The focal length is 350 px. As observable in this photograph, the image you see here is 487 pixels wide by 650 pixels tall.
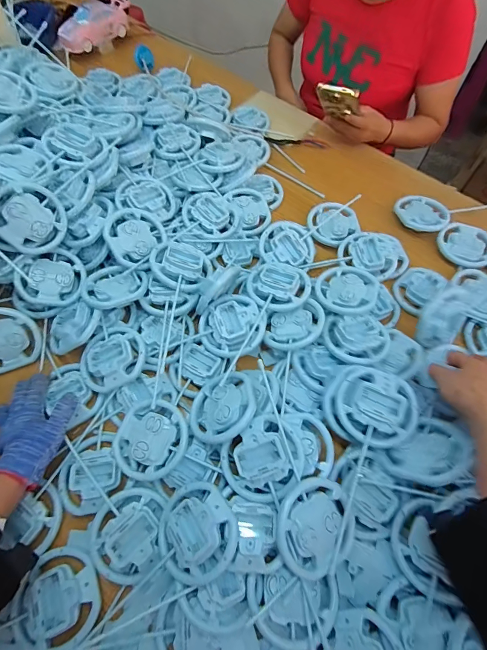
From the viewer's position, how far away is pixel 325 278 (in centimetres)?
60.7

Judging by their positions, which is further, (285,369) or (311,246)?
(311,246)

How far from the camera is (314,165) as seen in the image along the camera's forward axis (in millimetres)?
807

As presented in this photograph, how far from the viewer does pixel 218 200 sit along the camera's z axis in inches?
26.17

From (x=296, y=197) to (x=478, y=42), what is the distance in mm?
1240

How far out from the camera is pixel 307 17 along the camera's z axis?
2.963 feet

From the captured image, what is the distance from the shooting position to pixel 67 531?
0.47 m

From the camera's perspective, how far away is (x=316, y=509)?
16.46 inches

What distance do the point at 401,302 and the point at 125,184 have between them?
0.54m

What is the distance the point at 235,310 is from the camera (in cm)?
54.1

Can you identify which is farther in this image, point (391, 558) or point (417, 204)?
point (417, 204)

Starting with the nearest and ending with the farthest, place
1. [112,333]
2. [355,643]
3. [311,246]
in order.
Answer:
[355,643] < [112,333] < [311,246]

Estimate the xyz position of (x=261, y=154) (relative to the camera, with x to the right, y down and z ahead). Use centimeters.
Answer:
(4.2, -38.7, 79.2)

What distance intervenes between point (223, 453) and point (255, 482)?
5.5cm

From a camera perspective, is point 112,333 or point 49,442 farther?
point 112,333

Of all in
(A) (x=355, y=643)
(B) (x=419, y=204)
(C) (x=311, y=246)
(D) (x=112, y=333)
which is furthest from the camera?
(B) (x=419, y=204)

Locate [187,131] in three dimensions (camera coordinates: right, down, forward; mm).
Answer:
(-120, -411, 740)

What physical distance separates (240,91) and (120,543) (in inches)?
44.83

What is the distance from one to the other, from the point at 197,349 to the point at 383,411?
0.935ft

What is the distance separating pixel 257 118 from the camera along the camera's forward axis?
85.6 cm

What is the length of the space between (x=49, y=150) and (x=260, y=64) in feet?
3.19

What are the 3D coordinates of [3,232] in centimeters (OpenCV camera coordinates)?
(-36.5, -14.0, 52.9)

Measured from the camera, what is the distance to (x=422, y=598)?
40.4 centimetres
